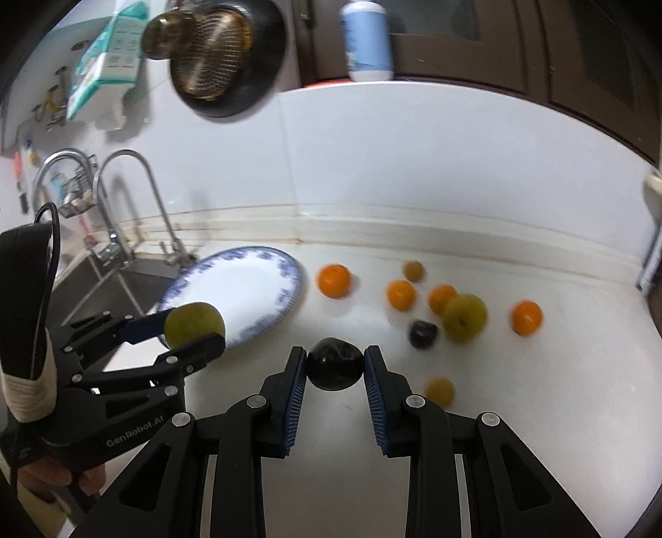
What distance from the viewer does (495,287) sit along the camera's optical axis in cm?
28.9

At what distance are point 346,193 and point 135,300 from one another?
1.407ft

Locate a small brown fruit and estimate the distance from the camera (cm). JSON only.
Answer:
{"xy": [412, 269], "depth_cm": 30.3}

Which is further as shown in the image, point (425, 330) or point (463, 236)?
point (463, 236)

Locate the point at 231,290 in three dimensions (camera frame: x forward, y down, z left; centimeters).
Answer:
(32.9, 0.8, 14.2)

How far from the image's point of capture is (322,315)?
28.4cm

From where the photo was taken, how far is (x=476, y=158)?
0.27 metres

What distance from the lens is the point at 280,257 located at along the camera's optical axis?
0.36m

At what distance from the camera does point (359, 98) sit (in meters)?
0.26

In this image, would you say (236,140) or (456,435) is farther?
(236,140)

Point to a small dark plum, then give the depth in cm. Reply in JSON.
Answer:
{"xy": [334, 369], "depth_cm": 10.7}

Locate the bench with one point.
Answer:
(538, 414)

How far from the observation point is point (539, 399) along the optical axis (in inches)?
6.48

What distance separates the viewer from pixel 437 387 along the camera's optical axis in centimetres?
18.0

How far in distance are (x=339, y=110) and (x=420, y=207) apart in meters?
0.18

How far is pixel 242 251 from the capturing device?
391 millimetres

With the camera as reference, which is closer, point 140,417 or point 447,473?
point 447,473

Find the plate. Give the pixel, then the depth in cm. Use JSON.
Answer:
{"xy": [248, 289], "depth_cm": 32.5}

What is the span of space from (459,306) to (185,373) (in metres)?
0.23

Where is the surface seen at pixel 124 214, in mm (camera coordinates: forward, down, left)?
(536, -204, 617)

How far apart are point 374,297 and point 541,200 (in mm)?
287

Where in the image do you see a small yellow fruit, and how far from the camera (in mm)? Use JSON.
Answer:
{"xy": [439, 390], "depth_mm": 178}

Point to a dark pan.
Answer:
[223, 57]
